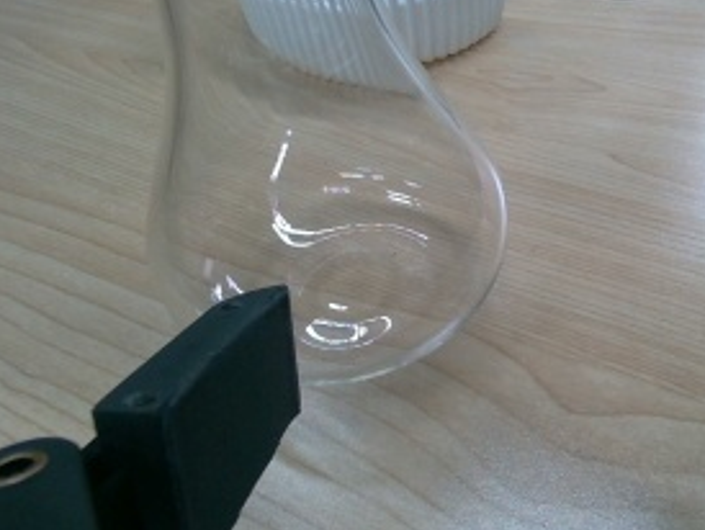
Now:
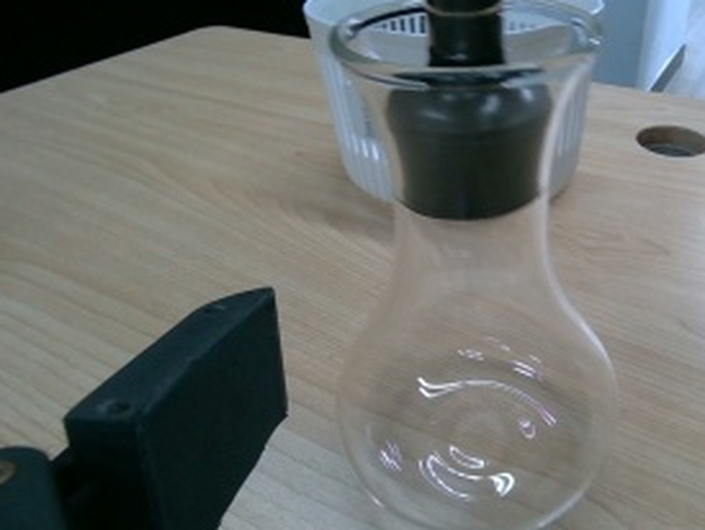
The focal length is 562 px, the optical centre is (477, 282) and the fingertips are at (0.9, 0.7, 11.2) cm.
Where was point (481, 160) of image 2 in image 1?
out of view
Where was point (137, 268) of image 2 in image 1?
out of view
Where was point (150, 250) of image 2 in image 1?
[2, 124]
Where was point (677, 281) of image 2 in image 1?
[613, 116]
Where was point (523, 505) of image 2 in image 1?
[396, 347]
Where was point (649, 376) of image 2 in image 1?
[569, 211]
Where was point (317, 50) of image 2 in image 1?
out of view
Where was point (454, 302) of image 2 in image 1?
[317, 138]
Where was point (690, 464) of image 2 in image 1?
[608, 297]
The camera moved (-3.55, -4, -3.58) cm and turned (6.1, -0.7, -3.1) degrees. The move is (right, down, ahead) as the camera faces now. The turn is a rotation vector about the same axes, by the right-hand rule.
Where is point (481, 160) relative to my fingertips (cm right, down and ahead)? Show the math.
Match in image 1: out of view, so can't triangulate
Depth ≈ 11.2 cm
Right of the camera = (x - centre x) * depth / focal length = (481 - 477) * 11.2 / 562 = 0.1 cm
Down from the camera = (y - centre y) * depth / focal length = (160 - 282) * 11.2 / 562 = -2.4 cm
Offset = (right, down, depth) - fingertips = (0.1, -2.4, 11.2) - (0.9, 0.7, 11.2) = (-0.8, -3.1, 0.0) cm
If I closed now, would that point be between the fingertips? no
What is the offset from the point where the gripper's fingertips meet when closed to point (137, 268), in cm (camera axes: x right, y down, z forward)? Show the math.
Match in image 1: out of view, so can't triangulate
Depth ≈ 28.9 cm
Right of the camera ≈ -17.7 cm
Down from the camera ≈ -0.7 cm
Offset = (right, down, depth) - fingertips = (-17.7, -0.7, 28.9) - (0.9, 0.7, 11.2) = (-18.6, -1.4, 17.7) cm
If I closed now, would that point be between the fingertips? no
